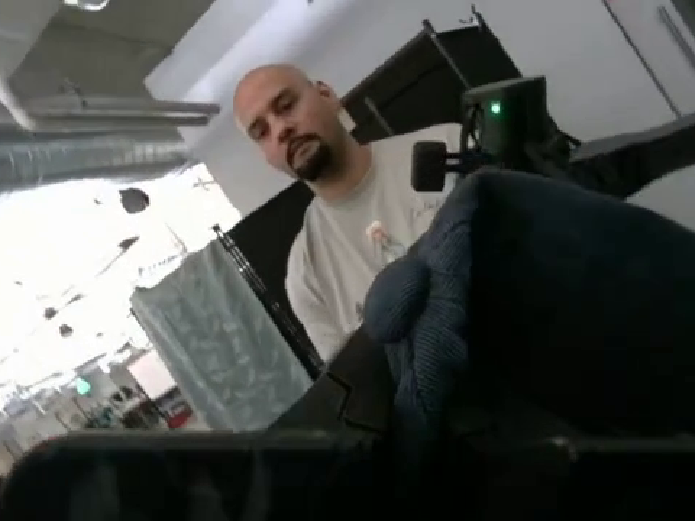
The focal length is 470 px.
what's the real distance the spot at pixel x=100, y=267 to the person at x=349, y=217
[feet] A rough figure will do. Return JSON.
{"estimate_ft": 11}

Need to know the nearer one: the spot at pixel x=180, y=110 or the person at x=349, y=217. Return JSON.
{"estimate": "person at x=349, y=217"}

Say how far the spot at pixel x=45, y=265 is from the spot at pixel x=307, y=31. [feet] A rough figure will do. Return JSON.
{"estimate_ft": 9}

Could you work out the distance between the spot at pixel x=381, y=342 and the spot at pixel x=354, y=152 (feet)? A rough figure will do. Return JSON.
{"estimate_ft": 3}

At what distance from the camera does the spot at pixel x=354, y=152 appear (feet)? A rough figure will do. Return JSON.
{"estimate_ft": 3}

From where this photo was taken, how far away is the spot at pixel x=307, y=31 (feet)? A rough figure will do. Return JSON.
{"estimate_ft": 9}

